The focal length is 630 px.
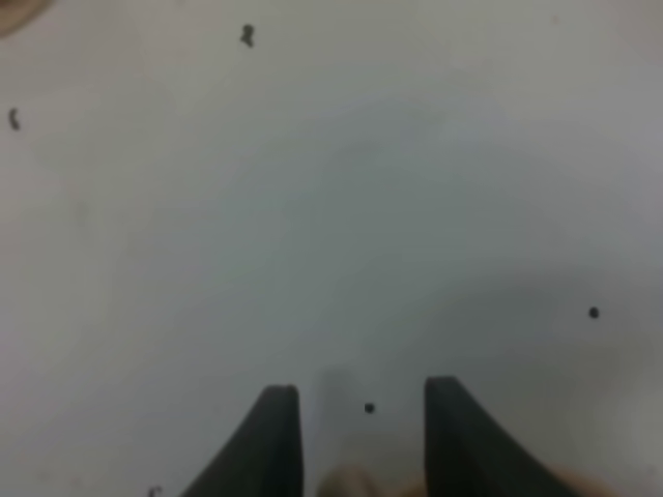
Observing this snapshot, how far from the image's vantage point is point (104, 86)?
0.548 ft

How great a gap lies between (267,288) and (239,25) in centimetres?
7.3

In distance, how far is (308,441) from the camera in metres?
0.162

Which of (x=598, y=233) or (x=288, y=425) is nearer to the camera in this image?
(x=288, y=425)

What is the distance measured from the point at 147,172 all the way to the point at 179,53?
0.034 meters

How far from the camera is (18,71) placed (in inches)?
6.49

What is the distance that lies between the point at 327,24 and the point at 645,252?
11.2 centimetres

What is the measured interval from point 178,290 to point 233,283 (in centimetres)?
1.4

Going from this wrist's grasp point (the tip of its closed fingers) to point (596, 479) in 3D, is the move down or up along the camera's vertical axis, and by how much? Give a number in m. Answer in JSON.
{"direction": "down", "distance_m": 0.032}

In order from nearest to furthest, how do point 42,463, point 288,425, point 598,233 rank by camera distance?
1. point 288,425
2. point 42,463
3. point 598,233

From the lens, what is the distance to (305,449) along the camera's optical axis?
0.529 feet

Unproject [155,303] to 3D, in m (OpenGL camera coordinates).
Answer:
(-0.045, -0.014, -0.160)

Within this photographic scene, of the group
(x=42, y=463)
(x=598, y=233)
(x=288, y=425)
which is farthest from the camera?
(x=598, y=233)

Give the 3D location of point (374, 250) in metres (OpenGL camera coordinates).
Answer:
(0.011, 0.000, -0.171)

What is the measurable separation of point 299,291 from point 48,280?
0.062 meters

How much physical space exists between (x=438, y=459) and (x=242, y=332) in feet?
0.234

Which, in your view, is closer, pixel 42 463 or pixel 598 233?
pixel 42 463

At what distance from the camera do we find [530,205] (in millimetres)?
181

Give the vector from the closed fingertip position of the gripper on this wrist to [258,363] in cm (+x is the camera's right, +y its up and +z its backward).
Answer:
(-2.2, 0.0, -4.2)

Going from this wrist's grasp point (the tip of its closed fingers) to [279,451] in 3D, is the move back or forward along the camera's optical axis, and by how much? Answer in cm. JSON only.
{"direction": "back", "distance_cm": 2.9}

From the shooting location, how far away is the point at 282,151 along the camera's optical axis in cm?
17.1

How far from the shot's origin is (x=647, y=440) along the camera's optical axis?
17.6cm

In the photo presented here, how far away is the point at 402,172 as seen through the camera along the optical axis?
177mm

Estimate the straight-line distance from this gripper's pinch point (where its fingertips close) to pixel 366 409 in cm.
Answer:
4.9

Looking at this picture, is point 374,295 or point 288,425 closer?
point 288,425

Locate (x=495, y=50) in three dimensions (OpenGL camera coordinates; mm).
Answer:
(47, 58, -185)

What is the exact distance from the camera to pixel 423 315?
171mm
